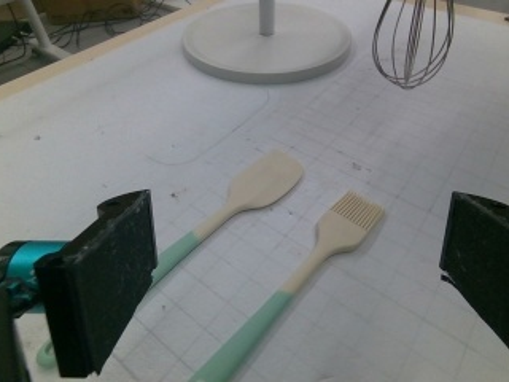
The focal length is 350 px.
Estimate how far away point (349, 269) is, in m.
0.217
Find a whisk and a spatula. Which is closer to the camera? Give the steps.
Whisk: pixel (422, 64), depth ≈ 39.5 cm
Spatula: pixel (347, 222), depth ≈ 23.2 cm
Comparison: 23.2 < 39.5
Closer to the camera: spatula
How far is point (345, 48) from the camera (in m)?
0.399
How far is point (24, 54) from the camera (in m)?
1.762
